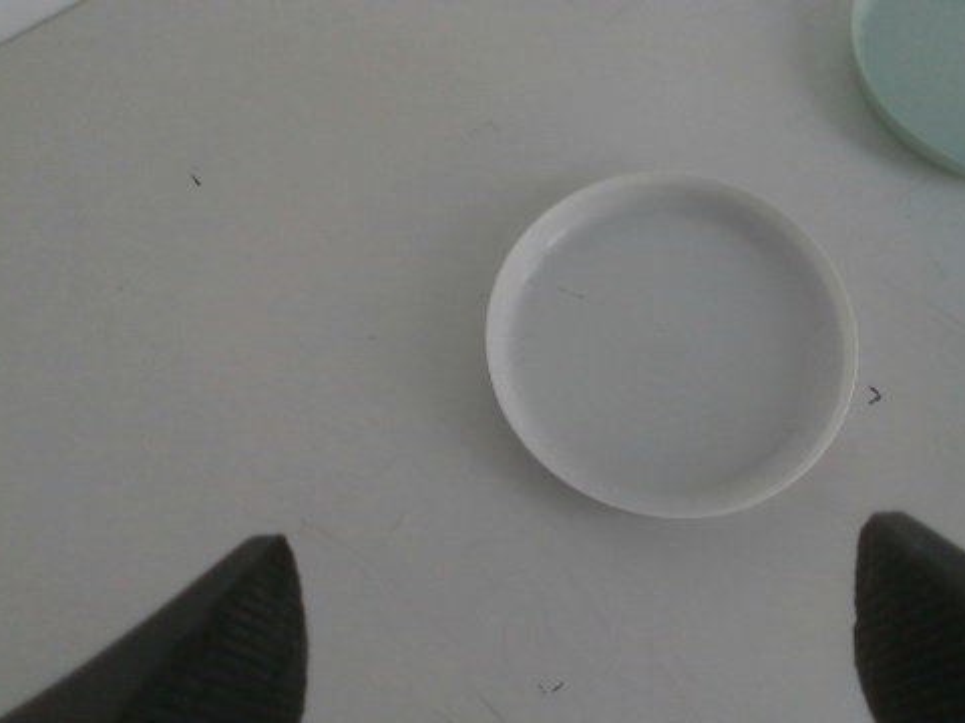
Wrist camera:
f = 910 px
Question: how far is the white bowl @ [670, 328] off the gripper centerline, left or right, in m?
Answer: 0.058 metres right

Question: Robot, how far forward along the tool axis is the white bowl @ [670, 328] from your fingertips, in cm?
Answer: 36.2 centimetres

